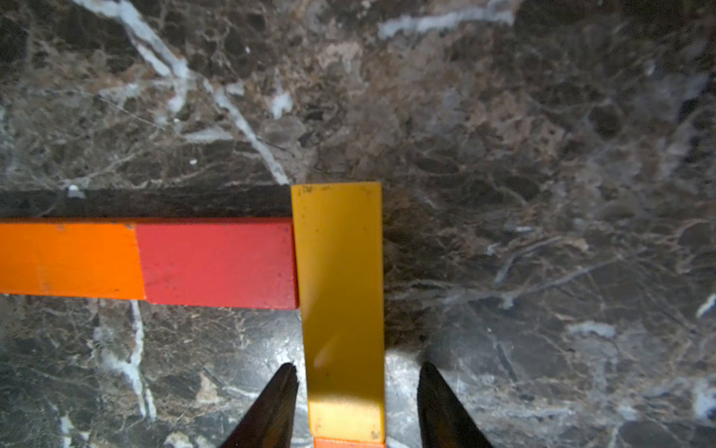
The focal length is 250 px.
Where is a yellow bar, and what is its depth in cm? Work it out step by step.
Location: (339, 272)
Edge pixels: (301, 316), (383, 314)
Apparent size = √((383 − 301)² + (316 − 314)²) = 82 px
Real size ≈ 2.9 cm
Distance = focal length × real size ÷ apparent size = 250 × 2.9 ÷ 82 = 8.8 cm
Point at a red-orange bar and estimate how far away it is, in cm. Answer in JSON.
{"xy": [217, 263], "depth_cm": 9.1}
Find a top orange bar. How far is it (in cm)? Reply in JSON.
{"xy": [69, 257], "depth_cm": 9.9}
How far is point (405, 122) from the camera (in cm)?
8.8
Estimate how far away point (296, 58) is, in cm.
8.9
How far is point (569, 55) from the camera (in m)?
0.078
